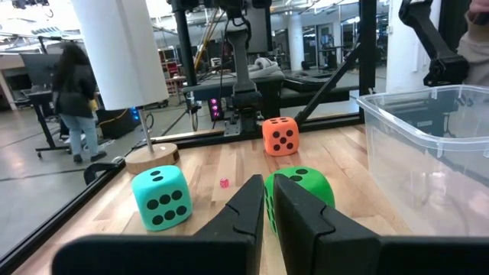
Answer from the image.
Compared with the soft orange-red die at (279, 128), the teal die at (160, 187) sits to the left in the photo.
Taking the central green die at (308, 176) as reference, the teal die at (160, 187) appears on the left side in the photo.
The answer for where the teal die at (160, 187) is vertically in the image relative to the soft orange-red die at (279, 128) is down.
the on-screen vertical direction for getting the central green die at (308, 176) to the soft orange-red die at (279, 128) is up
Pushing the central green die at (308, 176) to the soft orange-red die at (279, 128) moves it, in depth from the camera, farther
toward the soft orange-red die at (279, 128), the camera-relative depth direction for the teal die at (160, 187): farther
